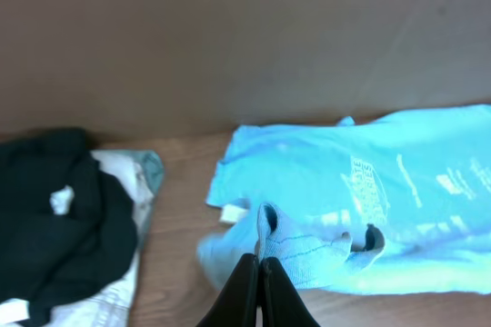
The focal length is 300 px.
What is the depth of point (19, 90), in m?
0.340
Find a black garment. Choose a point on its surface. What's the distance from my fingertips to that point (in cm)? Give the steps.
Where the fingertips would meet: at (258, 268), depth: about 9.5 cm
Black garment: at (46, 257), depth: about 32.5 cm
Forward = object depth - fingertip depth = 32.5 - 9.5 = 23.0 cm
Right of the fingertips: about -23.7 cm
Down from the fingertips: about 7.0 cm
Total distance = sqrt(forward^2 + right^2 + down^2) = sqrt(23.0^2 + (-23.7)^2 + 7.0^2) = 33.8 cm
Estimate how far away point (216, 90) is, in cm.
39.6
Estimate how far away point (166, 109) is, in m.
0.426
